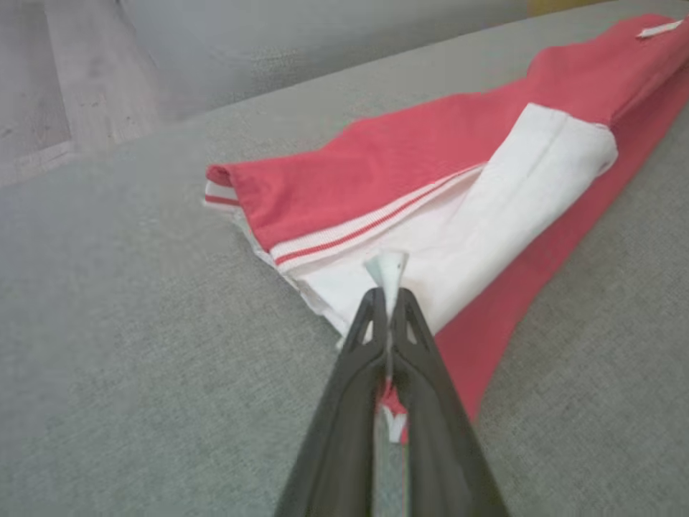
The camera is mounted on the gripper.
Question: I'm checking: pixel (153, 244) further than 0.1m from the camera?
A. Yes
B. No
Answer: A.

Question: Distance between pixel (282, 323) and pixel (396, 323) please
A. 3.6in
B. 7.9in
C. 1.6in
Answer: A.

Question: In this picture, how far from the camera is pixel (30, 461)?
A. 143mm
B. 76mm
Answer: A.

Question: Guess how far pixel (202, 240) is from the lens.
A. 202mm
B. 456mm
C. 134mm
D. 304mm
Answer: A.

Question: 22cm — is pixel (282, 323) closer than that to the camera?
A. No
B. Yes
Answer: B.

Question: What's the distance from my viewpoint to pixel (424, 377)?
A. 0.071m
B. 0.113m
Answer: A.

